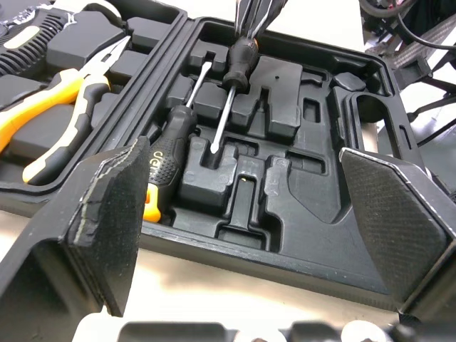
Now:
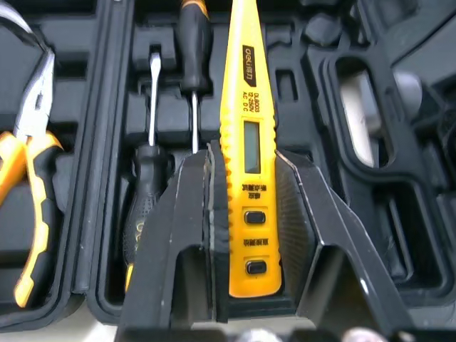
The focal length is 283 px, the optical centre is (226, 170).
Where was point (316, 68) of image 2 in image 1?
[340, 100]
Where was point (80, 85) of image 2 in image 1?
[143, 56]
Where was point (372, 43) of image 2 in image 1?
[391, 94]
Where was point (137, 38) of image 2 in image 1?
[198, 45]
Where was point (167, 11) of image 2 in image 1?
[227, 40]
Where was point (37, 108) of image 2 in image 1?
[103, 60]
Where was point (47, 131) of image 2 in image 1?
[104, 75]
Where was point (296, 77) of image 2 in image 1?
[320, 107]
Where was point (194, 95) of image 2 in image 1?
[233, 88]
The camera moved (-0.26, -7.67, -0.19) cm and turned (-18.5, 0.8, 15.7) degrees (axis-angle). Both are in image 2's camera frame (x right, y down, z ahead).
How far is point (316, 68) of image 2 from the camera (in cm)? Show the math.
Same point in image 1: (340, 100)
Lens distortion: small
Without the rotation = (340, 100) rotated by (18.5, -0.8, -15.7) degrees = (314, -43)
Disparity in y = -43 - 68 = -111 px
Pixels from centre = -43 - 170 = -213 px
Depth = (focal length · move down - pixels from centre · move ahead) / disparity = (283 · (-7.67) - (-213) · (-0.19)) / (-111) = (-2170.61 - 40.47) / (-111) = -2211.08 / (-111) = 19.9 cm
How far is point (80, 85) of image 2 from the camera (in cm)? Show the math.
Same point in image 1: (143, 56)
Lens distortion: small
Without the rotation = (143, 56) rotated by (18.5, -0.8, -15.7) degrees = (74, -34)
Disparity in y = -34 - 85 = -119 px
Pixels from centre = -34 - 170 = -204 px
Depth = (focal length · move down - pixels from centre · move ahead) / disparity = (283 · (-7.67) - (-204) · (-0.19)) / (-119) = (-2170.61 - 38.76) / (-119) = -2209.37 / (-119) = 18.6 cm
